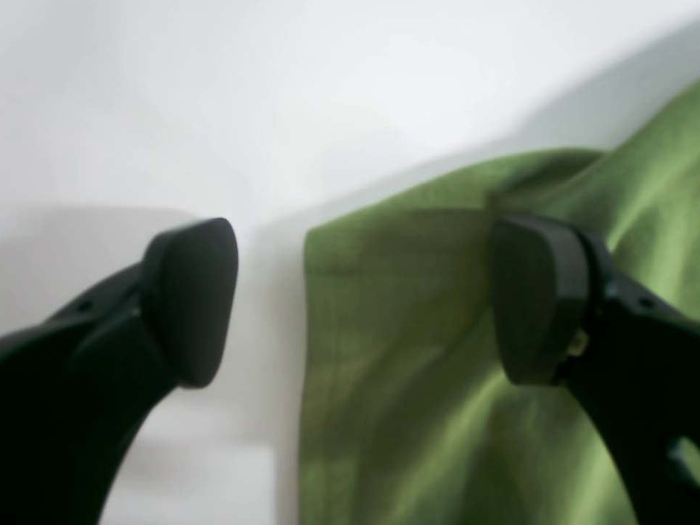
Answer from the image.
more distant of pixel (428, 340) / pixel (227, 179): Pixel (227, 179).
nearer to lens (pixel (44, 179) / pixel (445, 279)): Pixel (445, 279).
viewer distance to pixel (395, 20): 14 cm.
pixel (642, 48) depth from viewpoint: 12 cm.
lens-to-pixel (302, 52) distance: 14 cm.
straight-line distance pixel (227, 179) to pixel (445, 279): 9 cm.
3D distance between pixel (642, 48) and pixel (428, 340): 12 cm.
